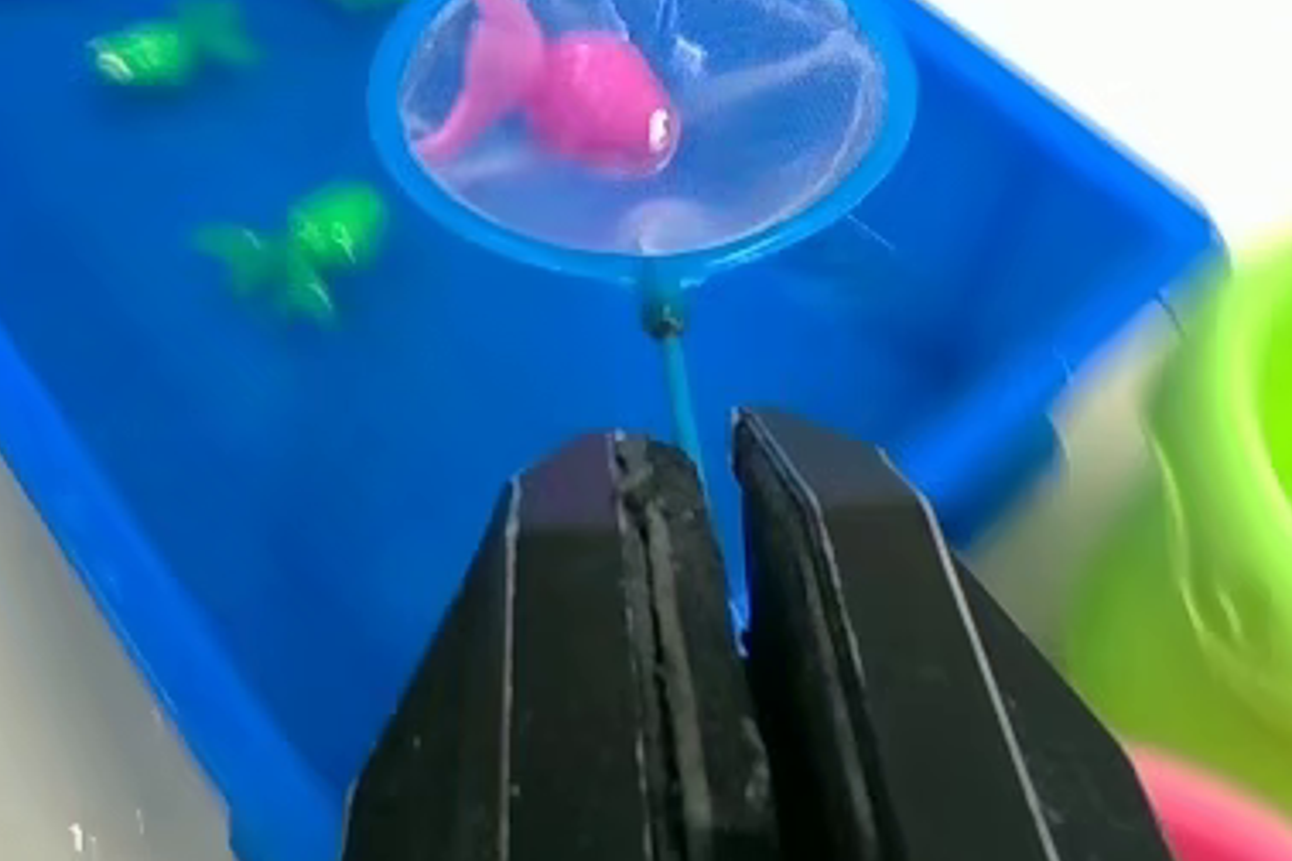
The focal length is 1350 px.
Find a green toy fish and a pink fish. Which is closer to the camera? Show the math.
Green toy fish: at (336, 223), depth ≈ 28.6 cm
Pink fish: at (589, 100), depth ≈ 18.9 cm
Compare the depths: 18.9 < 28.6
Closer: pink fish
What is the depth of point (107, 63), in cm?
31.8
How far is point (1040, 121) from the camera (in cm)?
25.7
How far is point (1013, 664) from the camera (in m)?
0.066
